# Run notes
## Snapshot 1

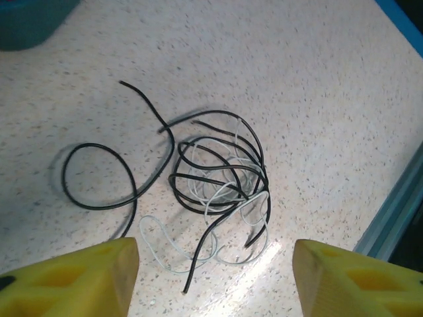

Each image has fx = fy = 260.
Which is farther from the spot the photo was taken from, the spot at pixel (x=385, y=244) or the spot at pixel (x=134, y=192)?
the spot at pixel (x=385, y=244)
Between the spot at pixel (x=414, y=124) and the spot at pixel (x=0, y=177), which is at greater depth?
the spot at pixel (x=414, y=124)
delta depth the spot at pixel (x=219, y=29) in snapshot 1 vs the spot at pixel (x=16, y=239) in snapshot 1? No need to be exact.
around 12 cm
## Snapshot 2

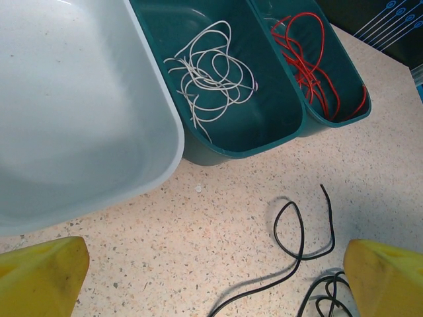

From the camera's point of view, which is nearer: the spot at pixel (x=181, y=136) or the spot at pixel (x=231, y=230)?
the spot at pixel (x=181, y=136)
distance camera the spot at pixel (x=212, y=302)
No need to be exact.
around 24 cm
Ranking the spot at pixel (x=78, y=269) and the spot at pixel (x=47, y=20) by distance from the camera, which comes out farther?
the spot at pixel (x=47, y=20)
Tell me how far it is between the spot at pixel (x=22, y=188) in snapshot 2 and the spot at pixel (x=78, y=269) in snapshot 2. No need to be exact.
around 15 cm
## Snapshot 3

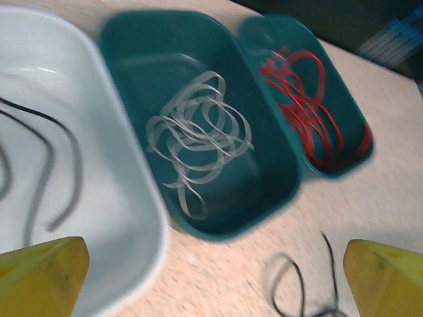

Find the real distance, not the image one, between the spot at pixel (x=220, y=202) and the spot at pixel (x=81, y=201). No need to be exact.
around 14 cm
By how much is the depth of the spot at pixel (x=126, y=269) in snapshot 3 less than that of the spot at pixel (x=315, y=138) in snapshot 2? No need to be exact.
19 cm
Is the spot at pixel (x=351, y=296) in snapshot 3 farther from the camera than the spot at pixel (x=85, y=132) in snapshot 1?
yes
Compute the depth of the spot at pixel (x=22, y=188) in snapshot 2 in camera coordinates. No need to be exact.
around 20 cm
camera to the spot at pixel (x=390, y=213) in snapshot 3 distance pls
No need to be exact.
around 43 cm
